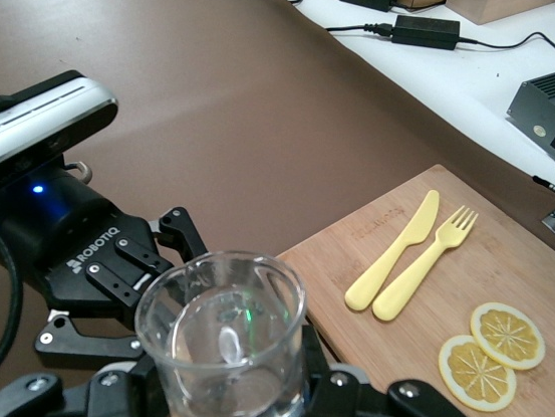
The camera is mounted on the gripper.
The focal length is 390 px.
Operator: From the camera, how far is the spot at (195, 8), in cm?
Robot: Approximately 77.5 cm
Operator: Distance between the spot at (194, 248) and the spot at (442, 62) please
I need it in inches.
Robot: Approximately 22.3 in
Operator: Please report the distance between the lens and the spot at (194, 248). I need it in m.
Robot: Approximately 0.271 m
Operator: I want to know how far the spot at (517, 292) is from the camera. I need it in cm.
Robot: Approximately 36.2 cm
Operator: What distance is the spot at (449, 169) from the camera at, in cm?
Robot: Approximately 48.3 cm
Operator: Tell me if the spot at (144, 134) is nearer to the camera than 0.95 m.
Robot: Yes
